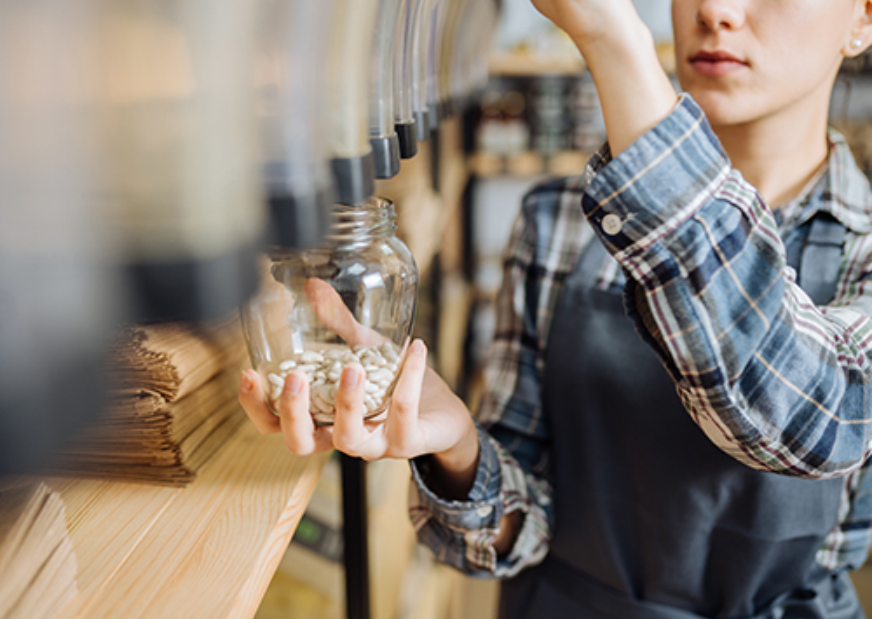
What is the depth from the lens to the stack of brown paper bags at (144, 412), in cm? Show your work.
Edges: (45, 473), (236, 320)
True size across the line of sight ≈ 20.5 cm
Size in the image = sqrt((236 - 45)^2 + (473 - 320)^2) = 245 px
Focal length ≈ 680 px
Depth = focal length * true size / size in the image = 680 * 20.5 / 245 = 56.9 cm
